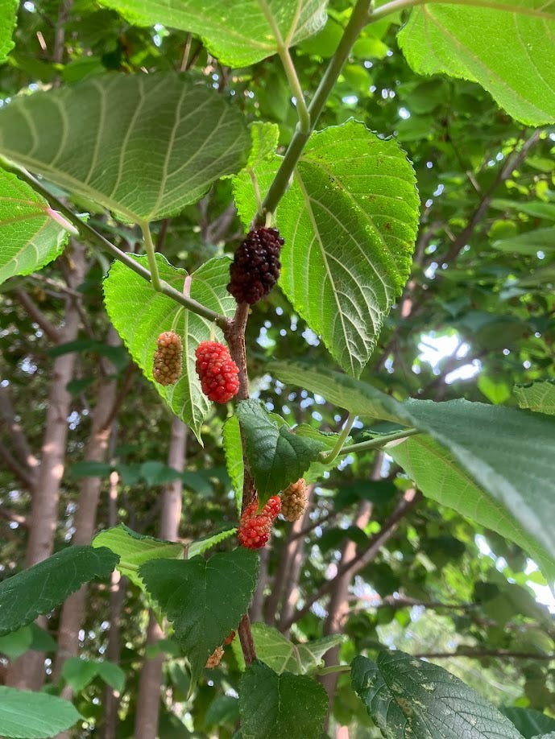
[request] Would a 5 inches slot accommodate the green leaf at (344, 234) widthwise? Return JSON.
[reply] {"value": true}
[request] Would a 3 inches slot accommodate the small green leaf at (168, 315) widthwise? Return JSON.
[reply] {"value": true}
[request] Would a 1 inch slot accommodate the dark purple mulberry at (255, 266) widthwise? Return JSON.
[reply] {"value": true}
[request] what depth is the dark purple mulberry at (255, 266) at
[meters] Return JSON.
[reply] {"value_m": 0.268}
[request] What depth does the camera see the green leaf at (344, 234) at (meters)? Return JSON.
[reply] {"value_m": 0.295}
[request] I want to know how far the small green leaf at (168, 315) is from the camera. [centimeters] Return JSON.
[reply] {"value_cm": 31.4}
